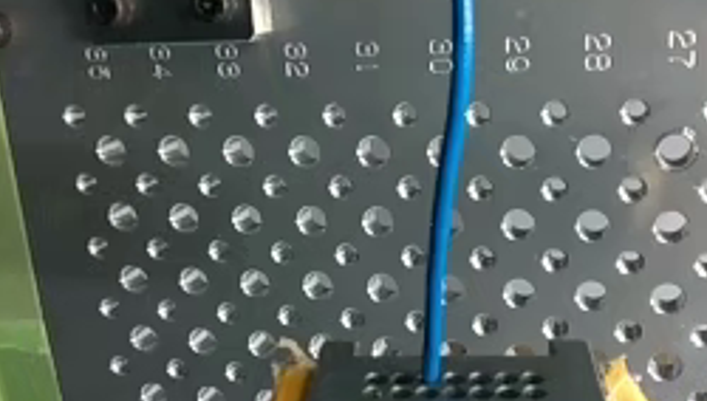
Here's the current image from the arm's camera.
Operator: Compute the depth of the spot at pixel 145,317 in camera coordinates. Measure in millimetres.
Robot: 274 millimetres
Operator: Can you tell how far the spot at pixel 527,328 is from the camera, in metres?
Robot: 0.236 metres
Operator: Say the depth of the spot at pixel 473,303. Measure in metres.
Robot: 0.239 metres
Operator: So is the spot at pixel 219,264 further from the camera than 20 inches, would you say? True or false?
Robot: false
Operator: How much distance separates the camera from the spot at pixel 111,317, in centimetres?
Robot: 27.9 centimetres
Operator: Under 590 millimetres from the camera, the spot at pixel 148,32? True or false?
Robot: true
